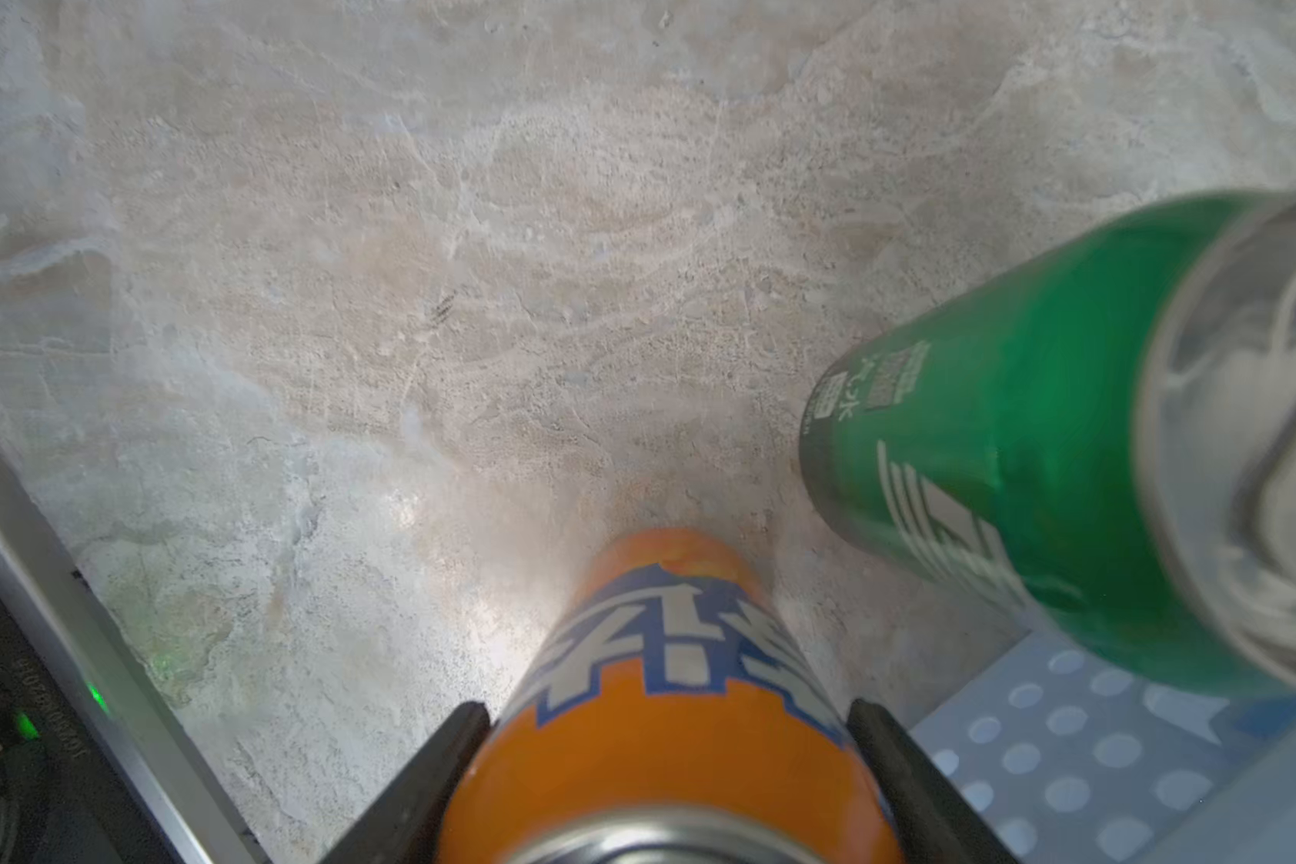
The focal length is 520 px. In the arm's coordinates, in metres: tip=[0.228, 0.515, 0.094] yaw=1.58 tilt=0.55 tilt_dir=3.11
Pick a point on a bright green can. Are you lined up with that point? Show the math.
Bright green can: at (1021, 485)
Spot straight below the gripper: (664, 614)
Offset right in the picture ≈ 0.045 m
Offset up in the picture ≈ 0.042 m
Picture right, in the arm's axes = (cos(yaw), sin(yaw)) = (cos(1.58), sin(1.58)) = (-0.009, 1.000)
Picture up, in the arm's axes = (-sin(yaw), cos(yaw)) = (-1.000, -0.009)
Move = offset right * picture right + offset up * picture up = 0.045 * (-0.009, 1.000) + 0.042 * (-1.000, -0.009) = (-0.042, 0.045) m
Target = tip + move = (0.228, 0.515) + (-0.042, 0.045) = (0.186, 0.560) m
Length of the move = sqrt((-0.042)^2 + 0.045^2) = 0.062 m
Lined up (within 0.02 m)? 0.062 >= 0.02, so no
